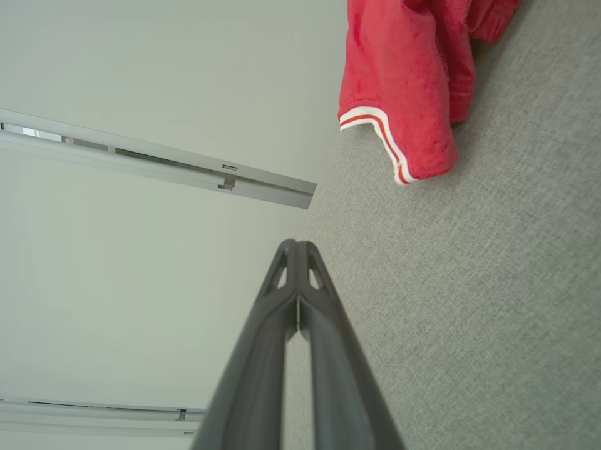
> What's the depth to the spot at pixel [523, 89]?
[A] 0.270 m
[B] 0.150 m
B
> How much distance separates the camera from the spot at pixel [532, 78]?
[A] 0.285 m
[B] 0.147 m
B
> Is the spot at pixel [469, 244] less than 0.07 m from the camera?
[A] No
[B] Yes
A
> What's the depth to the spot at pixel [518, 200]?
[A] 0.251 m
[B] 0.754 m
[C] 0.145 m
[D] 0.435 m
C
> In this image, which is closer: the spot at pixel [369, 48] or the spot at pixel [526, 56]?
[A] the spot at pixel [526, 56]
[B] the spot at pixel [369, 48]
A
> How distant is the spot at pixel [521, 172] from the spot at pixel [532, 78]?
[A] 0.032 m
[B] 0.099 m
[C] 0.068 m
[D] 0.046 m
D
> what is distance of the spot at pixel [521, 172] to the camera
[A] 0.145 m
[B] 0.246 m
A
